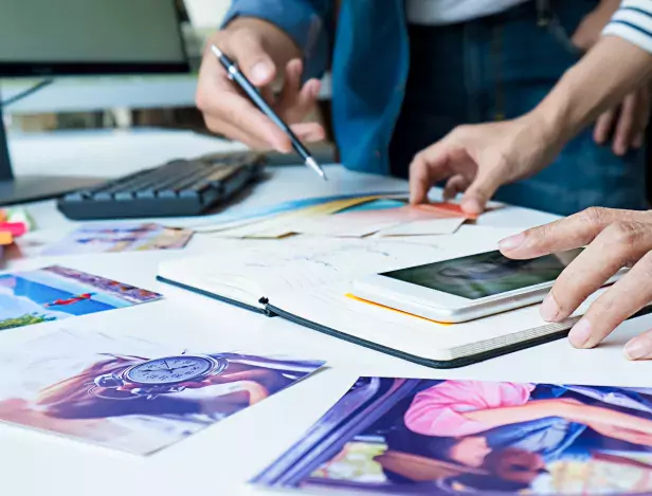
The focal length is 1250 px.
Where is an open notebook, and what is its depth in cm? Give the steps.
Pixel: (348, 317)
Edge pixels: (164, 263), (567, 330)
Size in the image = √((567 − 164)² + (330 − 263)²) = 409 px
Actual size ≈ 23.3 cm
Distance = focal length × actual size / size in the image = 1250 × 23.3 / 409 = 71.2 cm
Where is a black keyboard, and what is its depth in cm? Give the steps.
Pixel: (165, 189)
Edge pixels: (61, 210), (260, 168)
Size in the image = √((260 − 61)² + (210 − 168)²) = 203 px
Actual size ≈ 16.2 cm
Distance = focal length × actual size / size in the image = 1250 × 16.2 / 203 = 99.8 cm
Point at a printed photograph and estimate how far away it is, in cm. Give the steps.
Pixel: (121, 239)
Edge pixels: (43, 251), (192, 234)
Size in the image = √((192 − 43)² + (251 − 234)²) = 150 px
Actual size ≈ 10.7 cm
Distance = focal length × actual size / size in the image = 1250 × 10.7 / 150 = 89.2 cm
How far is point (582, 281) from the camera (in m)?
0.65
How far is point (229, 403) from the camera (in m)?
0.59
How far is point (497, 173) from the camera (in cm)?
95.0
